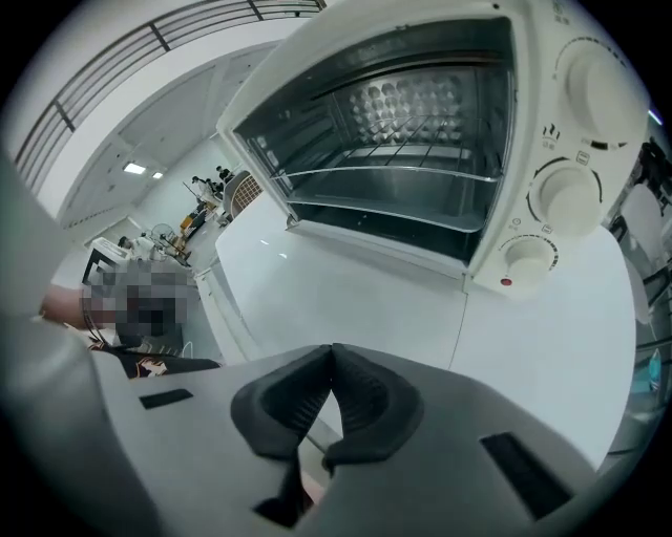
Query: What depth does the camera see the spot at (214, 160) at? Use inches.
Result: Around 164.4 inches.
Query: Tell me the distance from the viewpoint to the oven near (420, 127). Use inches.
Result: Around 9.1 inches.
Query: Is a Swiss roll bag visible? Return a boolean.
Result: False
